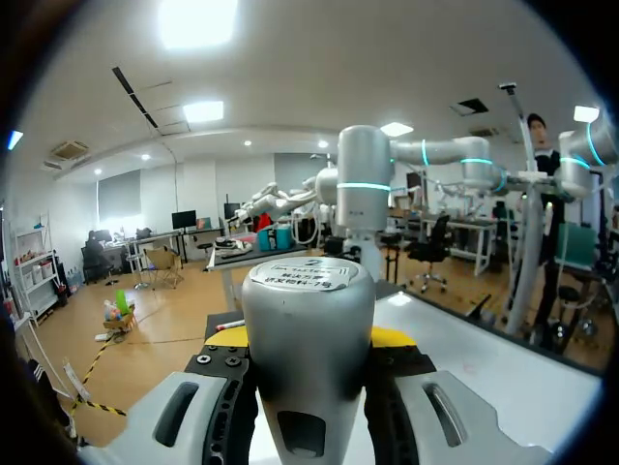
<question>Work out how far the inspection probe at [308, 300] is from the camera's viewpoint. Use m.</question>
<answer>The camera depth at the inspection probe at [308, 300] is 0.06 meters.</answer>
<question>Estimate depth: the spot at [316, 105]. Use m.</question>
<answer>The distance between the lens and the spot at [316, 105] is 2.72 meters.</answer>
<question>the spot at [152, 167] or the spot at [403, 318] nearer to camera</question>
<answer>Comparing the spot at [152, 167] and the spot at [403, 318], the smaller distance from the camera belongs to the spot at [403, 318].</answer>
